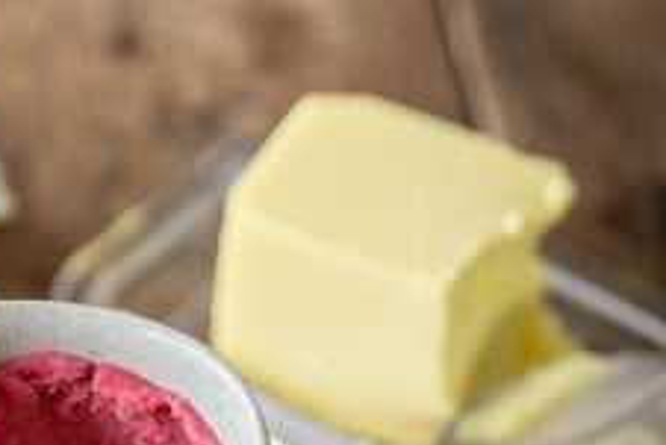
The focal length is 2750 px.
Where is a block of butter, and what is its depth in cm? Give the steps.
Pixel: (384, 266)
Opposite edges: (216, 290), (567, 207)
Apparent size = sqrt((567 - 216)^2 + (290 - 207)^2) = 361 px
Actual size ≈ 8.8 cm
Distance = focal length * actual size / apparent size = 2750 * 8.8 / 361 = 67.0 cm
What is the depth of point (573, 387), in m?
0.678
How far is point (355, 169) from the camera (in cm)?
67.6
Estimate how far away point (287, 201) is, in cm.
66.9
